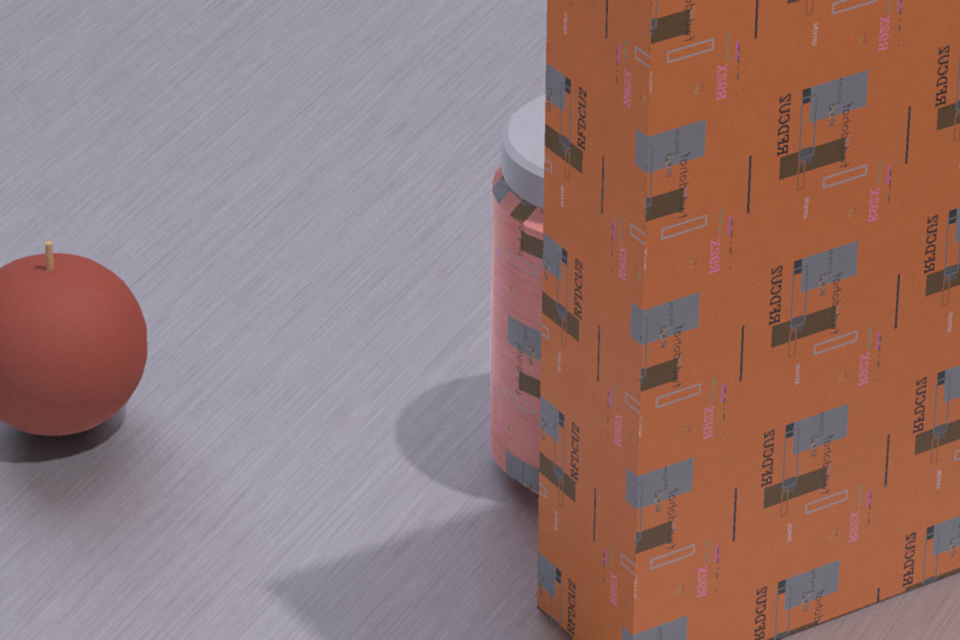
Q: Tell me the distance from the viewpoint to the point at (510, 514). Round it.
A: 5 feet.
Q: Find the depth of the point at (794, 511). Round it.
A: 5 feet.
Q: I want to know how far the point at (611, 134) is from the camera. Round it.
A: 4 feet.
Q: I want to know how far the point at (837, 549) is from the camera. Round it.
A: 5 feet.
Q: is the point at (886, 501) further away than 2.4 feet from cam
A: Yes.
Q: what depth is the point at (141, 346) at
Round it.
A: 5 feet.
